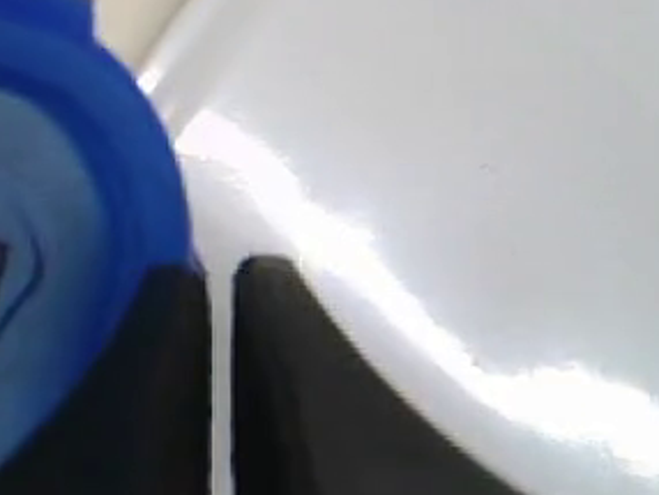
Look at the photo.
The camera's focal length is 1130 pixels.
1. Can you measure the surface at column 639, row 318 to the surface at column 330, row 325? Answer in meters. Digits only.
0.213
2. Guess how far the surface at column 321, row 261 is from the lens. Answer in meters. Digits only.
0.284
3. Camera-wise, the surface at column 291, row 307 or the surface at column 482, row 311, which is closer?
surface at column 291, row 307
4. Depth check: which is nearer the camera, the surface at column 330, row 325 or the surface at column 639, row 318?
surface at column 330, row 325
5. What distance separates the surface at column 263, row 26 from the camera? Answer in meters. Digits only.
0.275
